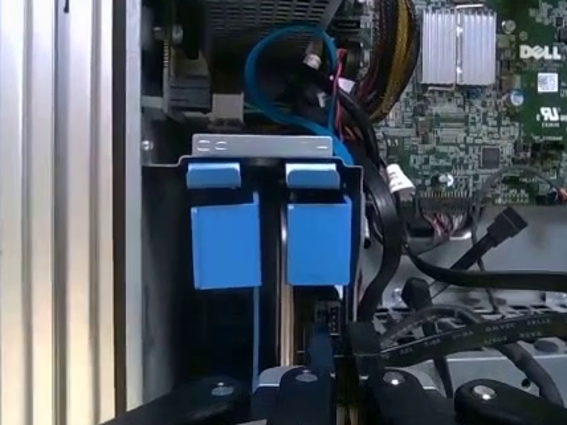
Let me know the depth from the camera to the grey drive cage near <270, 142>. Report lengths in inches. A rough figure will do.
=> 6 in
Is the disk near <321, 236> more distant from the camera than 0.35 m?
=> No
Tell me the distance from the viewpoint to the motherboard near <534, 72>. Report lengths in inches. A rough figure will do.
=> 12 in
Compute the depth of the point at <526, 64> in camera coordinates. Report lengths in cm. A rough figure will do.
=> 30 cm
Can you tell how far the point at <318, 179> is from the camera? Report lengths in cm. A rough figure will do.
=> 16 cm
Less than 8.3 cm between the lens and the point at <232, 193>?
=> No
